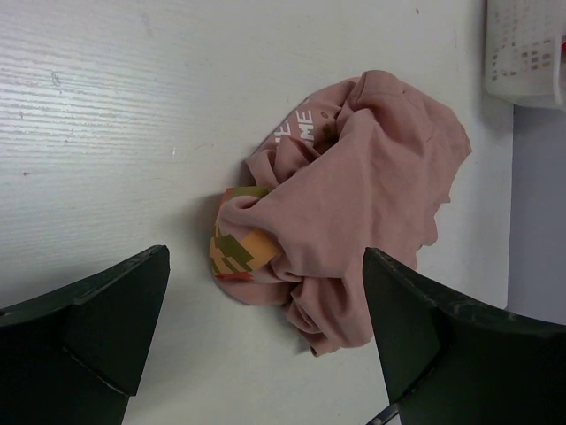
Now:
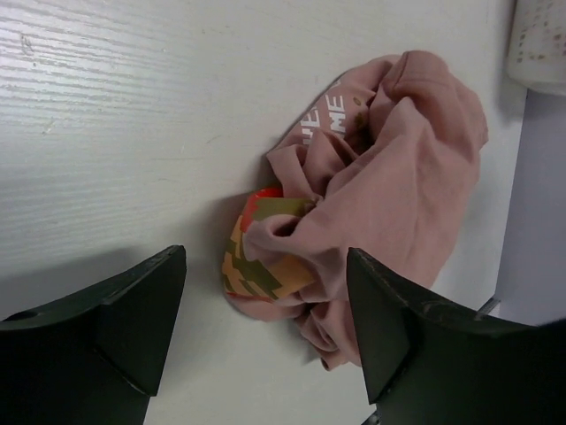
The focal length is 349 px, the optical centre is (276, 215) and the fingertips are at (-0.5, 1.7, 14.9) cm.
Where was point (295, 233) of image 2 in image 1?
[255, 206]
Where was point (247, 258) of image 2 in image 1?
[222, 234]
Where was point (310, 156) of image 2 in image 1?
[278, 156]
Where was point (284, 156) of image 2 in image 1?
[257, 158]
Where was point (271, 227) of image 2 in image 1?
[236, 203]
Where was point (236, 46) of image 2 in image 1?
[215, 74]
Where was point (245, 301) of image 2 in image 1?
[232, 284]
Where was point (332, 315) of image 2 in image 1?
[306, 292]
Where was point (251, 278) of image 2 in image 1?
[229, 254]
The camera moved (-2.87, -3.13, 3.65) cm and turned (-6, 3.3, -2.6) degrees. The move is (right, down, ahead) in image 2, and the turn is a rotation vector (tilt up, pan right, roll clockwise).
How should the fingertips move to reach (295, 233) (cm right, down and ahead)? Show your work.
In image 1: (255, 206)
Lens distortion: small
Corrected for the turn = (255, 206) rotated by (6, -3.3, 2.6) degrees = (236, 168)
Shift in y = 168 − 233 = -65 px
Pixels from centre = 168 − 215 = -47 px
Depth = (focal length × move down − pixels from centre × move ahead) ÷ shift = (349 × (-3.13) − (-47) × 3.65) ÷ (-65) = (-1092.37 − (-171.55)) ÷ (-65) = -920.82 ÷ (-65) = 14.2 cm
Right of the camera = (x − centre x) × depth ÷ focal length = (295 − 276) × 14.2 ÷ 349 = 0.8 cm
Down from the camera = (y − centre y) × depth ÷ focal length = (233 − 215) × 14.2 ÷ 349 = 0.7 cm
From the fingertips = (right, down, depth) − fingertips = (0.8, 0.7, 14.2) − (-0.5, 1.7, 14.9) = (1.3, -1.0, -0.7) cm
Between the fingers? maybe
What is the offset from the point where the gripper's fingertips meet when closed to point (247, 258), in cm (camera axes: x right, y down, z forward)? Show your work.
In image 1: (222, 234)
Lens distortion: small
Corrected for the turn = (222, 234) rotated by (6, -3.3, 2.6) degrees = (201, 194)
Shift in y = 194 − 258 = -64 px
Pixels from centre = 194 − 215 = -21 px
Depth = (focal length × move down − pixels from centre × move ahead) ÷ shift = (349 × (-3.13) − (-21) × 3.65) ÷ (-64) = (-1092.37 − (-76.65)) ÷ (-64) = -1015.72 ÷ (-64) = 15.9 cm
Right of the camera = (x − centre x) × depth ÷ focal length = (247 − 276) × 15.9 ÷ 349 = -1.3 cm
Down from the camera = (y − centre y) × depth ÷ focal length = (258 − 215) × 15.9 ÷ 349 = 2.0 cm
From the fingertips = (right, down, depth) − fingertips = (-1.3, 2.0, 15.9) − (-0.5, 1.7, 14.9) = (-0.8, 0.3, 1.0) cm
Between the fingers? yes
